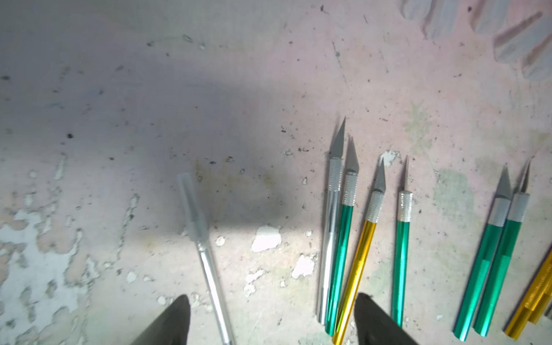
- depth to the table seen at [117, 117] (inches): 4.6
- depth to the point at [460, 74] (inches): 5.6
- sensor-to-point at [90, 13] distance (inches): 4.3
- closer one (the point at [500, 112], the point at [186, 101]): point at [186, 101]
- the point at [324, 66] z distance from camera (inches): 5.1
- nearer item, the point at [227, 26] vs the point at [486, 306]: point at [227, 26]
- direct distance the table seen at [117, 117]–the point at [186, 101] (inches): 1.6
